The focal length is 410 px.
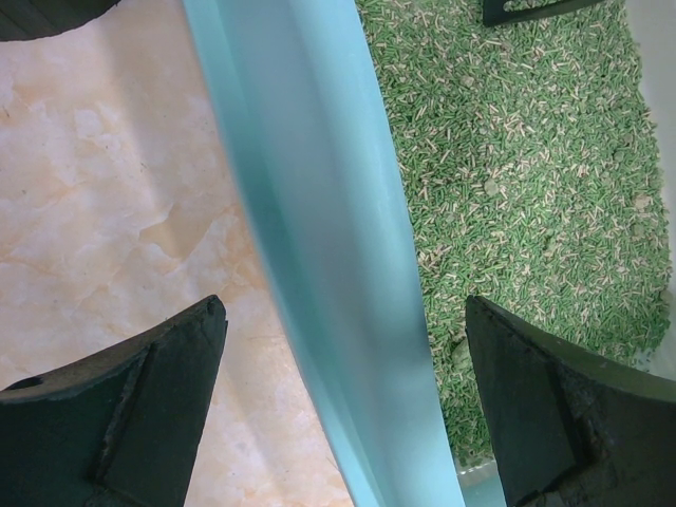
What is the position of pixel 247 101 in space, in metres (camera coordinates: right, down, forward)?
(-0.038, -0.060, 0.163)

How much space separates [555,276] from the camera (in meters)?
0.303

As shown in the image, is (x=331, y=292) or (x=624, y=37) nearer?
(x=331, y=292)

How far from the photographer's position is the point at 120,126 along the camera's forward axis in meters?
0.242

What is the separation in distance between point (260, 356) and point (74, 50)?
212mm

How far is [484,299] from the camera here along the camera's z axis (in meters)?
0.137

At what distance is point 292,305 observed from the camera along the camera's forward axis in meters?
0.182

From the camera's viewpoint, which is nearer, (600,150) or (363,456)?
(363,456)

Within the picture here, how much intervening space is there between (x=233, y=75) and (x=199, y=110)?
0.325 feet

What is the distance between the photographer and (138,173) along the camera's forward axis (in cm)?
24.5

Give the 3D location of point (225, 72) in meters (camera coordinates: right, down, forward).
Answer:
(-0.048, -0.074, 0.166)

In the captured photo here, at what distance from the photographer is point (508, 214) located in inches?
10.72

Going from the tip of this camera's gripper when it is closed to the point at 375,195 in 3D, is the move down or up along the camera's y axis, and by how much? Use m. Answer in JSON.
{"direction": "up", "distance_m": 0.035}

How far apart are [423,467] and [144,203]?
0.681 ft

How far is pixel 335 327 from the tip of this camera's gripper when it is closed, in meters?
0.017

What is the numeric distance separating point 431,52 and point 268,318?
203 mm

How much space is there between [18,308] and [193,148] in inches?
5.34

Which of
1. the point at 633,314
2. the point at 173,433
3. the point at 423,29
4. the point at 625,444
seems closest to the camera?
the point at 625,444

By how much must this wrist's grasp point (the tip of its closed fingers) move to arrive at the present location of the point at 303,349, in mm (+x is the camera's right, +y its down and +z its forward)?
(-19, 23, 35)

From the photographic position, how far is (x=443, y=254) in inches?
10.49

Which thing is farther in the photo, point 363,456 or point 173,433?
point 363,456

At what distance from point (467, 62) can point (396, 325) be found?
8.26 inches

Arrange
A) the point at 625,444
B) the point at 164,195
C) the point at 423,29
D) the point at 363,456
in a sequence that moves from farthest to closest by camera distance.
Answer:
the point at 423,29 > the point at 164,195 > the point at 363,456 > the point at 625,444

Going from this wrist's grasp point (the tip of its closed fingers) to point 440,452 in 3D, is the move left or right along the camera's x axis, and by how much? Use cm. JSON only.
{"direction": "right", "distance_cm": 3.5}

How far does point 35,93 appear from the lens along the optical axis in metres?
0.231

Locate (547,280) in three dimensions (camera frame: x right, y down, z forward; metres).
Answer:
(0.150, 0.019, 0.301)

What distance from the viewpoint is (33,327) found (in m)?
0.235
